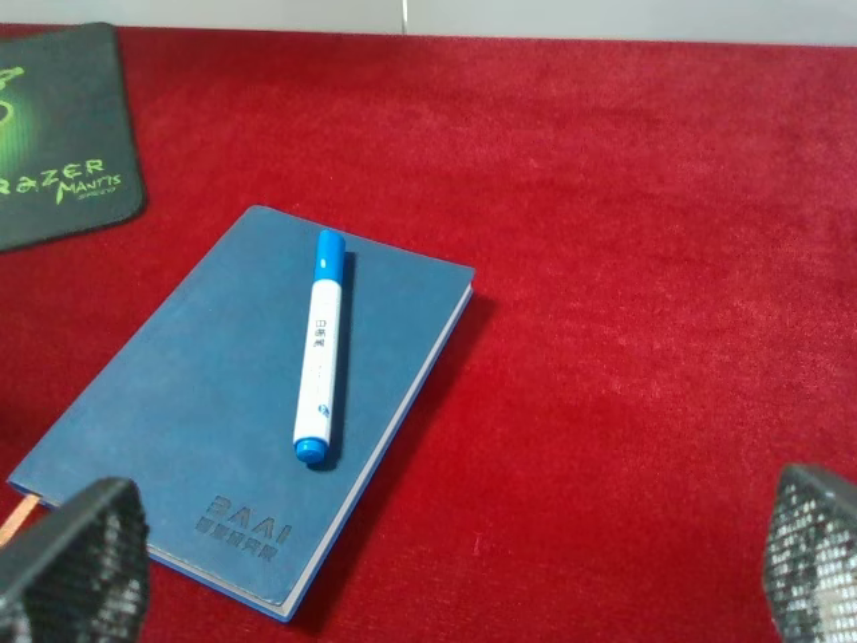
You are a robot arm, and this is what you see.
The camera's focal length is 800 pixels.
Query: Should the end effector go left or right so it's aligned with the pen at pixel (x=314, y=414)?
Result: left
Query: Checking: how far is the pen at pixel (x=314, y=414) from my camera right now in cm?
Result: 38
